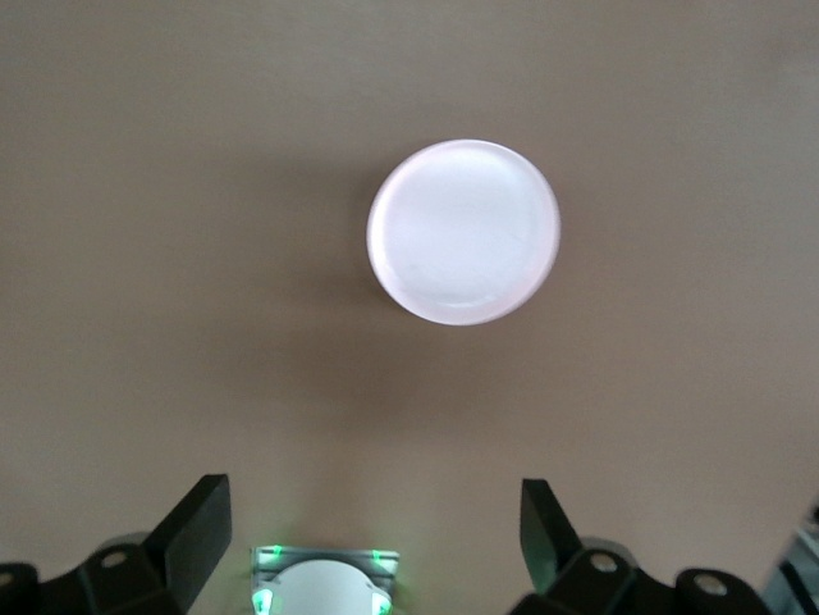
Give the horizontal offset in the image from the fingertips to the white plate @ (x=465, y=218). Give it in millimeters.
The TCP must translate sideways to align with the white plate @ (x=465, y=218), by 66 mm to the right.

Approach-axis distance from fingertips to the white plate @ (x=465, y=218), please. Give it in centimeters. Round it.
The approach-axis offset between the TCP and the white plate @ (x=465, y=218) is 34 cm.

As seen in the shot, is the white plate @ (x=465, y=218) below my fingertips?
No.

